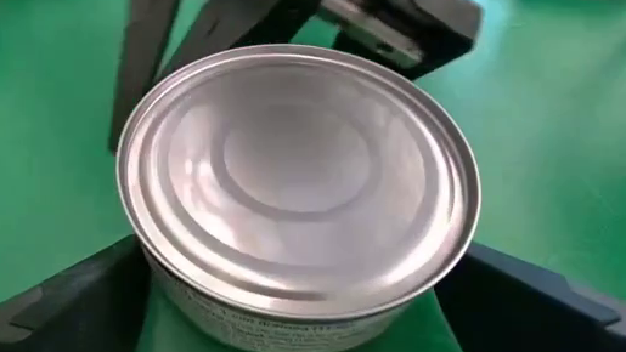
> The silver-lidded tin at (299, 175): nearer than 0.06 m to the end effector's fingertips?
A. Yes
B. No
A
